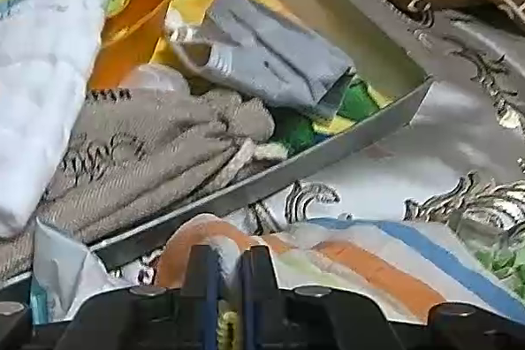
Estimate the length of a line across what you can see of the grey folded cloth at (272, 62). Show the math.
Actual size: about 8.2 cm
Edge pixels: (201, 21), (340, 103)
Size in the image = sqrt((340 - 201)^2 + (103 - 21)^2) = 161 px
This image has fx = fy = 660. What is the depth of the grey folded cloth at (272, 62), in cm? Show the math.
Distance = focal length * actual size / size in the image = 660 * 8.2 / 161 = 33.6 cm
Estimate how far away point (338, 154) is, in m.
0.32
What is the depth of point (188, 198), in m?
0.26
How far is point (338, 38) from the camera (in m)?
0.40
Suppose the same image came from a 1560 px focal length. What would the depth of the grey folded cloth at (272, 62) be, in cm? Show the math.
Distance = focal length * actual size / size in the image = 1560 * 8.2 / 161 = 79.5 cm
